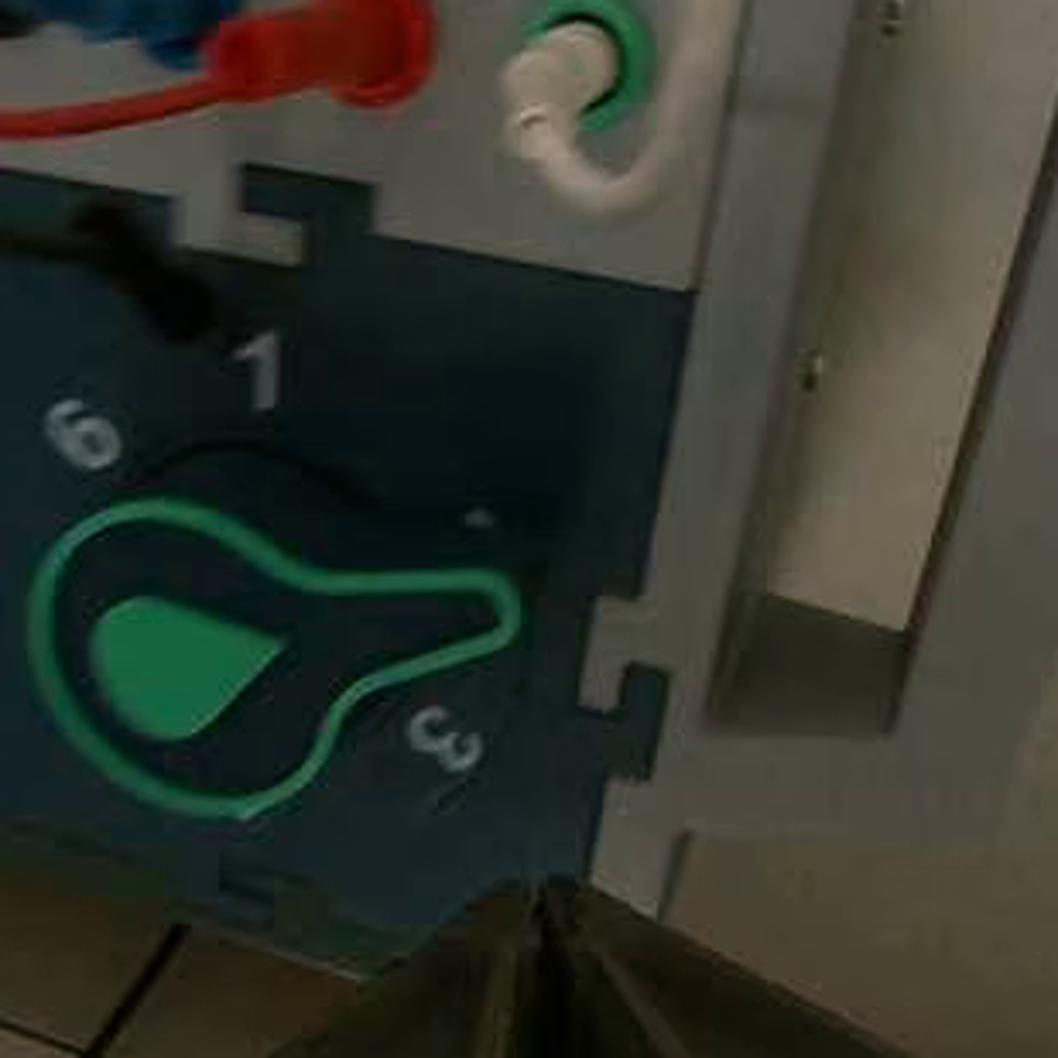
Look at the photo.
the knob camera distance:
6.8 in
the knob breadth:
2.3 in
